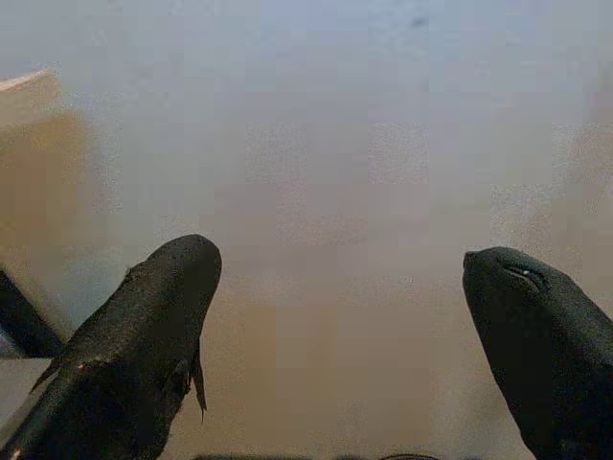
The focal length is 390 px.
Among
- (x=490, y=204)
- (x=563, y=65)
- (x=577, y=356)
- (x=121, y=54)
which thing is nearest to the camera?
(x=577, y=356)

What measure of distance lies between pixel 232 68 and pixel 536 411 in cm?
25.3

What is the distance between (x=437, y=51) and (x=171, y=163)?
0.683 ft

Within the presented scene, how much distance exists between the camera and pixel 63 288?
32.7cm

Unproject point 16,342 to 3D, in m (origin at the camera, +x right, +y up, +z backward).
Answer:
(-0.235, -0.091, -0.311)

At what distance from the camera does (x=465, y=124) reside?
31.0cm

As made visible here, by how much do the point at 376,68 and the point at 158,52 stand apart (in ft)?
0.482

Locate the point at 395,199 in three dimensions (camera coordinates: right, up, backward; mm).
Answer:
(75, 26, -340)

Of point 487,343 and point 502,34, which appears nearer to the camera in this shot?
point 487,343

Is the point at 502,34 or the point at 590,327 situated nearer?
the point at 590,327

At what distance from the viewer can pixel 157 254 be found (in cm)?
8.5

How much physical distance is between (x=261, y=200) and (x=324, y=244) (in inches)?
2.93

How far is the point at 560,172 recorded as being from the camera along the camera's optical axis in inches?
13.69

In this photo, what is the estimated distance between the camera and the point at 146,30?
23.8cm

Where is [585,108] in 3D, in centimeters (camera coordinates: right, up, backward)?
(22.7, 9.9, -31.8)

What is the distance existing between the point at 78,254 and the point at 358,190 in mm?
235

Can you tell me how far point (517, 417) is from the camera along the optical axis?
7.8cm

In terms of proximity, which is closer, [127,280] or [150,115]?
[127,280]

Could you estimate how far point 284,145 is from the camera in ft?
0.968

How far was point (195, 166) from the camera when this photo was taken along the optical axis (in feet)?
0.957

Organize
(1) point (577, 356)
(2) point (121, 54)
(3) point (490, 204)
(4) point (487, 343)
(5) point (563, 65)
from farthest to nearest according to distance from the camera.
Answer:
(3) point (490, 204) → (5) point (563, 65) → (2) point (121, 54) → (4) point (487, 343) → (1) point (577, 356)

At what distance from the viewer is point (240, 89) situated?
0.268 meters

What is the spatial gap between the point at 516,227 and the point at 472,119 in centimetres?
12.9
